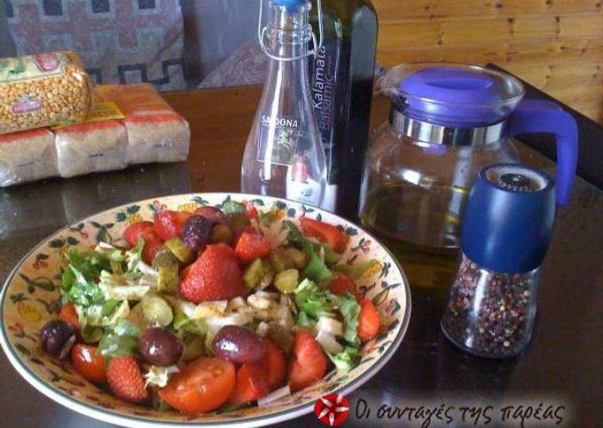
Input: For the log: distance between the strawberry seen at 214,276 and the blue pitcher lid seen at 452,94?
Output: about 9.0 inches
Input: Of the glass pitcher seen at 446,157 and the pepper grinder seen at 500,261, which sits deeper in the scene?
Output: the glass pitcher
Input: Compared with the blue pitcher lid seen at 452,94, is point 35,210 closer to the camera? Answer yes or no.
Output: no
Input: depth check: the strawberry seen at 214,276 vs point 361,48, which is farther
Output: point 361,48
Input: Need depth of point 479,327 from the camera.
Output: about 29.6 inches
Input: For the log: distance between the glass pitcher seen at 446,157 and point 361,48?
Output: about 4.5 inches
Input: If I drew a straight line from point 479,327 to the pepper grinder seen at 500,261, how long would it be?
Output: about 2.1 inches
Input: If I'm looking through this camera, how far away is point 338,47?
Output: about 33.6 inches
